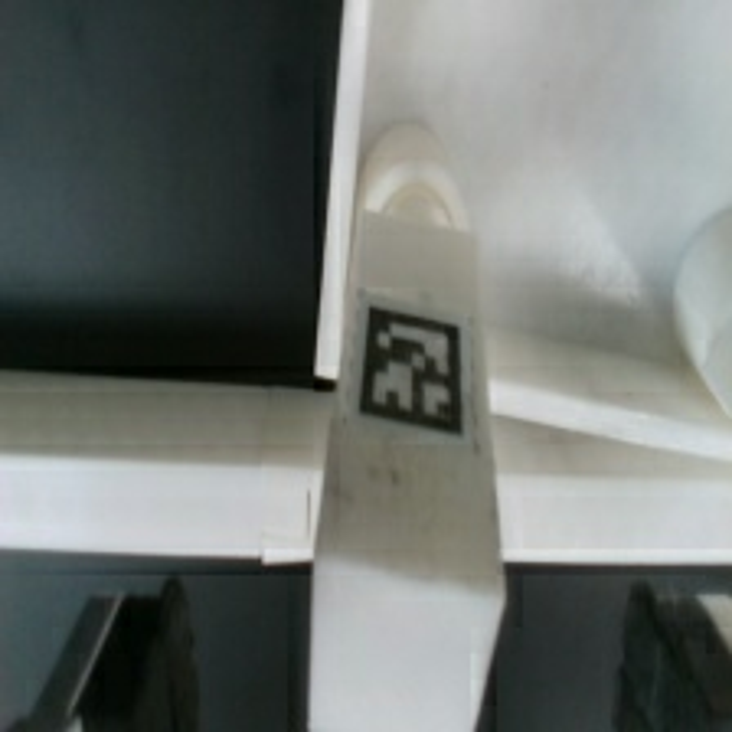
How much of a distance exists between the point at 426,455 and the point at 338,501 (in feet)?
0.061

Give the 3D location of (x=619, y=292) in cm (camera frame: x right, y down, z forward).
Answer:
(9.0, -1.4, 18.8)

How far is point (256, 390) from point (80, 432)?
0.189ft

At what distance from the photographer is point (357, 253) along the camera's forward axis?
12.6 centimetres

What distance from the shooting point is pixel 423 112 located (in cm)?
16.8

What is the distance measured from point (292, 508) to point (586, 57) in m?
0.126

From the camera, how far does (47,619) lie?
0.216 m

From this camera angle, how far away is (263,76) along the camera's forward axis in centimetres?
16.4

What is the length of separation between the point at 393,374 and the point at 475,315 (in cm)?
2.5

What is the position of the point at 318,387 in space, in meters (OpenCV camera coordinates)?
(-0.020, 0.006, 0.194)

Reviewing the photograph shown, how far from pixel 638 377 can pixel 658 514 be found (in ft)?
0.091

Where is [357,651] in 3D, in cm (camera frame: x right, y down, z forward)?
(-0.2, 2.9, 9.0)

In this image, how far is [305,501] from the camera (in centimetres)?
17.2

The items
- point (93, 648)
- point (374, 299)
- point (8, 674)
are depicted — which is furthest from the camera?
point (8, 674)

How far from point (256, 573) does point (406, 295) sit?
126mm

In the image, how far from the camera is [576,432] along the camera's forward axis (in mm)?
180

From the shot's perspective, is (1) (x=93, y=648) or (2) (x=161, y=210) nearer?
(1) (x=93, y=648)

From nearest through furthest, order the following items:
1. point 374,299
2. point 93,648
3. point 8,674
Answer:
point 93,648 → point 374,299 → point 8,674

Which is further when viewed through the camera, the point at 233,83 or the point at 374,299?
the point at 233,83

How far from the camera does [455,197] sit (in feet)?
0.511

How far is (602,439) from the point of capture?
180mm

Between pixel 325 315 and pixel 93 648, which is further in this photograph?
pixel 325 315

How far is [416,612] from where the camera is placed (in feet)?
0.287
